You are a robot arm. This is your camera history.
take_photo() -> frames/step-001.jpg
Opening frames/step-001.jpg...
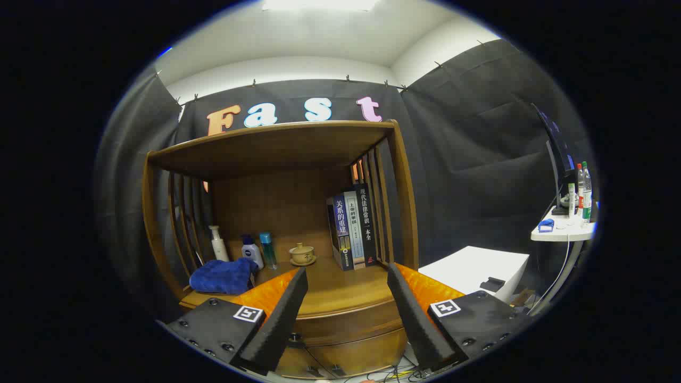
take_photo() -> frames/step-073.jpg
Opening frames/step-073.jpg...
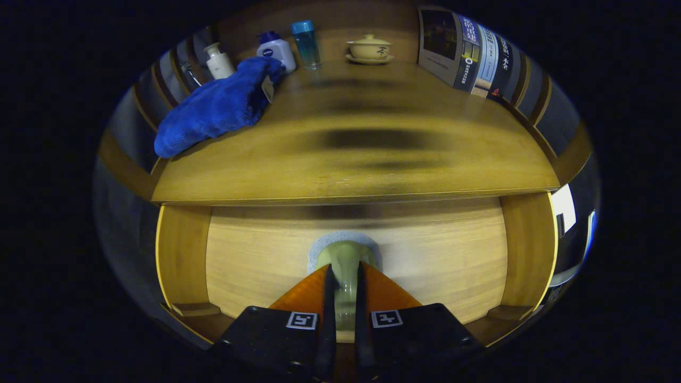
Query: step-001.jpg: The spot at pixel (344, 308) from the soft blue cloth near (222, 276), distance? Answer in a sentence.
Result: A straight line from the spot at pixel (344, 308) to the soft blue cloth near (222, 276) would be 31.7 centimetres long.
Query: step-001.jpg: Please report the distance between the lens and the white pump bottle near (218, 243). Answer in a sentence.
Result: The white pump bottle near (218, 243) has a depth from the camera of 47.1 centimetres.
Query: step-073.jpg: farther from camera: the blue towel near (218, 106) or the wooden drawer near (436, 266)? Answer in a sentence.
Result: Measured from the camera, the farther of the blue towel near (218, 106) and the wooden drawer near (436, 266) is the wooden drawer.
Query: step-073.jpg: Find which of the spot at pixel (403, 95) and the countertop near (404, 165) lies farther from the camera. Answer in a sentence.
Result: Comparing the countertop near (404, 165) and the spot at pixel (403, 95), the more distant object is the spot at pixel (403, 95).
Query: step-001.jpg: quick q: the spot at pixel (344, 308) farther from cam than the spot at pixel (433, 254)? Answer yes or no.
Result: no
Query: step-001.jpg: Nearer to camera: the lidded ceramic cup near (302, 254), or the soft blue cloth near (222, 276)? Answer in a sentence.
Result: Looking at the lidded ceramic cup near (302, 254) and the soft blue cloth near (222, 276), what sits nearer the lens is the soft blue cloth.
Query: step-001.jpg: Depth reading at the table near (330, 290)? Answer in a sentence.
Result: The camera depth at the table near (330, 290) is 37.4 centimetres.
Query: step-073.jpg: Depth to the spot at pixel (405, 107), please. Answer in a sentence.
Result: Measured from the camera, the spot at pixel (405, 107) is 15.4 centimetres away.
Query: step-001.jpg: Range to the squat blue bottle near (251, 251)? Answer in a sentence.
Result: In camera coordinates, the squat blue bottle near (251, 251) has a depth of 50.7 centimetres.
